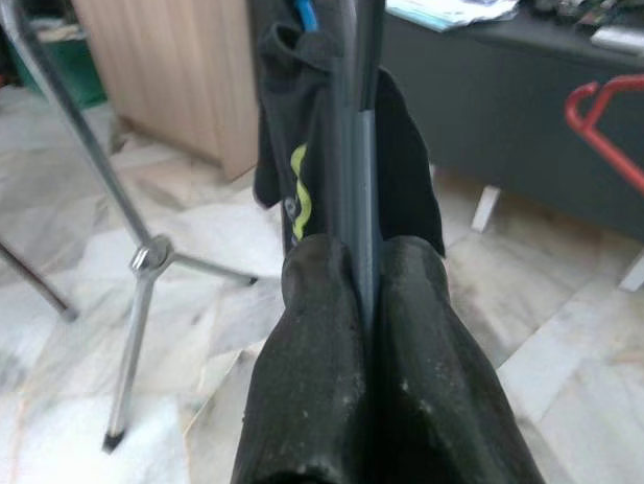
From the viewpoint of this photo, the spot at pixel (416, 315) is 6.7 cm away.
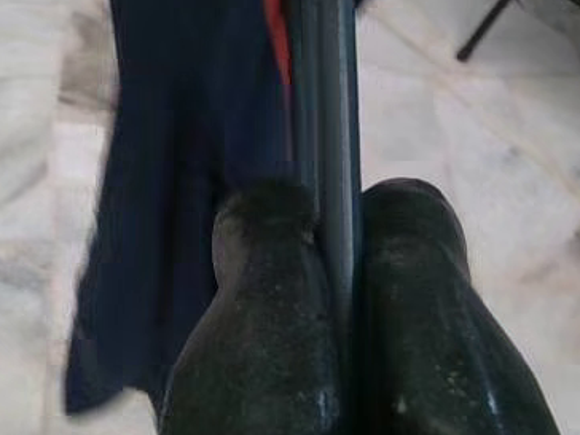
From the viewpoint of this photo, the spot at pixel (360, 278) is 7.6 cm away.
